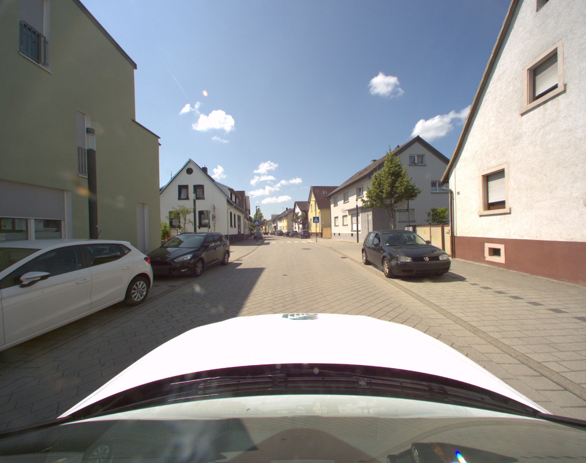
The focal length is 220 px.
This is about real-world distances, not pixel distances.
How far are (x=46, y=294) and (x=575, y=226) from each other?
10296 mm

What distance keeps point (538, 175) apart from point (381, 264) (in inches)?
188

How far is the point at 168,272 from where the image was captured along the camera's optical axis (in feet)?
22.0

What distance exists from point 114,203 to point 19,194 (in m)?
2.98

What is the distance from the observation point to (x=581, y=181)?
199 inches

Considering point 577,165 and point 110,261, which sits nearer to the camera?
point 110,261

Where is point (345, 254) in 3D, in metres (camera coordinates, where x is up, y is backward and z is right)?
(-1.43, -12.78, 2.83)

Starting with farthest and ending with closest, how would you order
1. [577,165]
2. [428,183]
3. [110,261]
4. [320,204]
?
1. [320,204]
2. [428,183]
3. [577,165]
4. [110,261]

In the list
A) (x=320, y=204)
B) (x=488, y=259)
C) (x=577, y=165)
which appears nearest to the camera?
(x=577, y=165)

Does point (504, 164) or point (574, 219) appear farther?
point (504, 164)

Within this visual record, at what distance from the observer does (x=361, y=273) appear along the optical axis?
293 inches

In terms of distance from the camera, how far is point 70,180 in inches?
291

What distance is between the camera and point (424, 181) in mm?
22265

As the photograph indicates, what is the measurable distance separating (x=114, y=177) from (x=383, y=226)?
20547 millimetres

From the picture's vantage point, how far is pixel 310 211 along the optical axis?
1776 inches

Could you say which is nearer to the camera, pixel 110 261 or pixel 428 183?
pixel 110 261

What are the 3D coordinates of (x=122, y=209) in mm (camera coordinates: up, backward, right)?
(905, -9544, -7591)

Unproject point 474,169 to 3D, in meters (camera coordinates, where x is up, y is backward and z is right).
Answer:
(2.25, -8.29, 6.73)

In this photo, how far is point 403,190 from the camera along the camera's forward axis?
14018 millimetres

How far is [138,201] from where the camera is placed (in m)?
10.5

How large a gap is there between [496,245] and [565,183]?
263 cm

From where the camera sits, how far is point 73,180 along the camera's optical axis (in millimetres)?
7495

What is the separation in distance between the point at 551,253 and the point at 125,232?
578 inches
